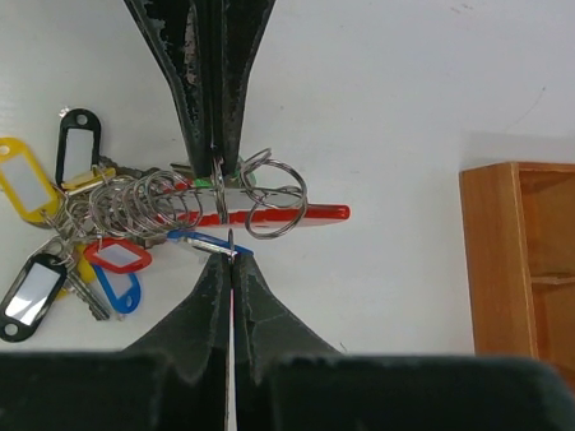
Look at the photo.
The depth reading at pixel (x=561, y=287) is 42.8 cm.
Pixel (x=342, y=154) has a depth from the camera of 35.6 cm.
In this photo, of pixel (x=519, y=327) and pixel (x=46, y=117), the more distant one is pixel (x=519, y=327).
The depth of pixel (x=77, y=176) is 25.5 cm.
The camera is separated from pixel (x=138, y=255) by 25.4 cm.
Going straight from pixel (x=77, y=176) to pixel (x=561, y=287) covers 38.5 cm.
